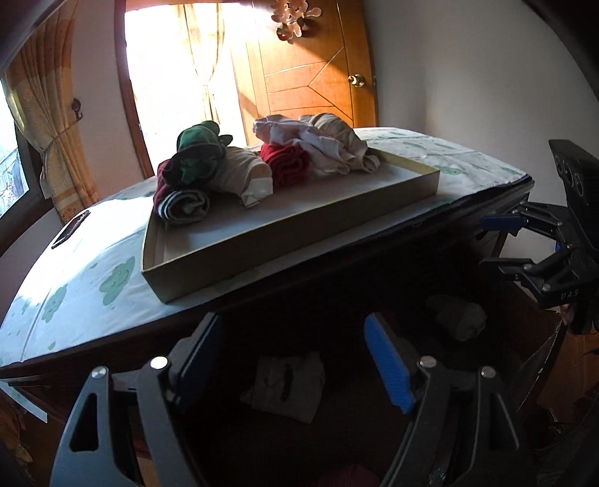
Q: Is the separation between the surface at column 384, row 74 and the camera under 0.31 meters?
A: No
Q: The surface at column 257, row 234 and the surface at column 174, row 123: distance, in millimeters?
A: 2755 millimeters
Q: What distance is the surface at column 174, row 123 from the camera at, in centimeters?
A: 203.2 centimeters
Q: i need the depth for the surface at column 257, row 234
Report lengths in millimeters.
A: 140 millimeters
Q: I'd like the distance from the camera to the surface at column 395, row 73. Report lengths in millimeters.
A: 687 millimeters
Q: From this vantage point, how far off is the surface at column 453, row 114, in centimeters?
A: 62.5 centimeters
